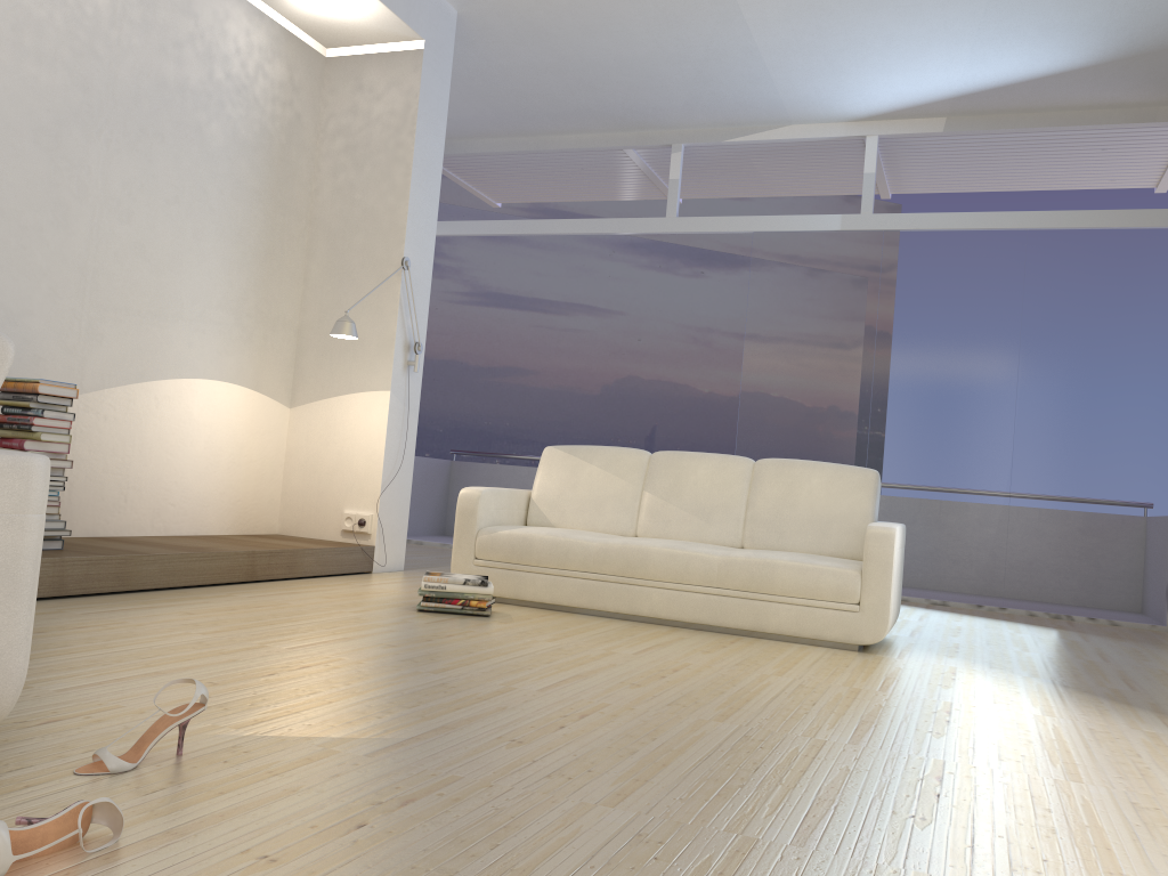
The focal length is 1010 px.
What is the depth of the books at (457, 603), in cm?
461.0
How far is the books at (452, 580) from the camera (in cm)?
461.6
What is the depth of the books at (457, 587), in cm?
461.5
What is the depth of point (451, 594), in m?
4.601
